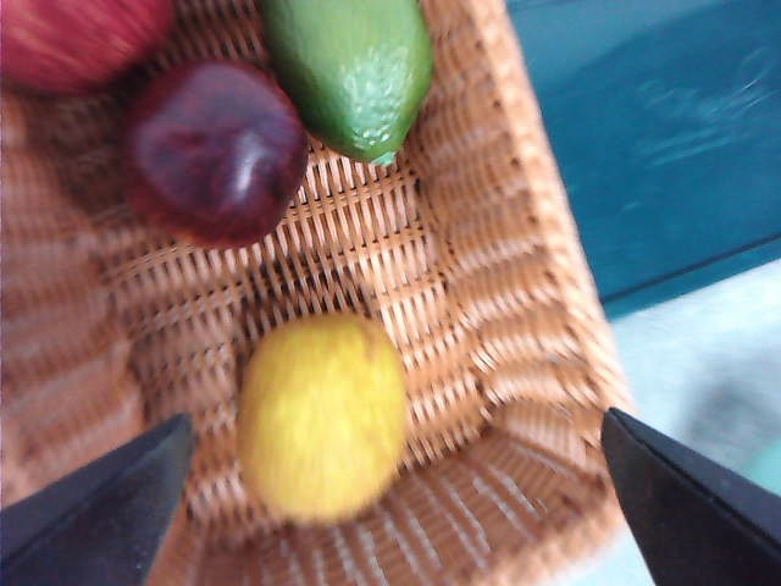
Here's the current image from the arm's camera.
For the fingers to line up with the red apple @ column 73, row 37, the hand should shift 10 centimetres to the left.
In the pointing direction, the distance still to close between the jaws and the dark purple fruit @ column 217, row 149 is 6 centimetres.
With the gripper as reference, the green avocado @ column 352, row 67 sits to the left.
Lining my fingers up with the dark purple fruit @ column 217, row 149 takes a sideways move of 5 centimetres to the left.
From the end effector fingertips to the golden fruit @ column 321, row 415 it is 6 centimetres.
